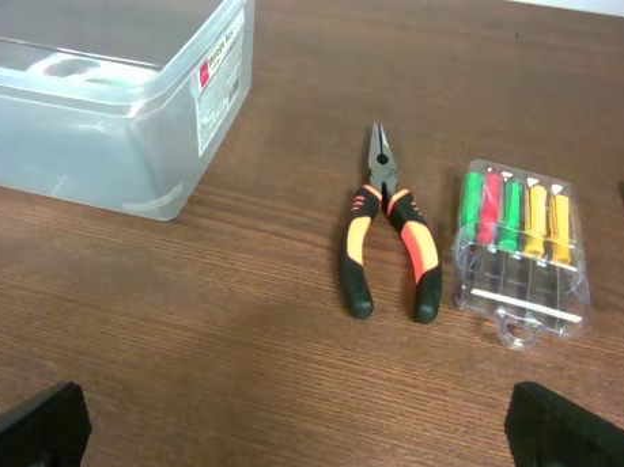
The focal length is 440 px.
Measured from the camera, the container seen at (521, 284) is 24.1 centimeters away.
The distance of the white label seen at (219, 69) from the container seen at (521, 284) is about 21.3 centimeters.
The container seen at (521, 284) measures 7.4 centimeters across.
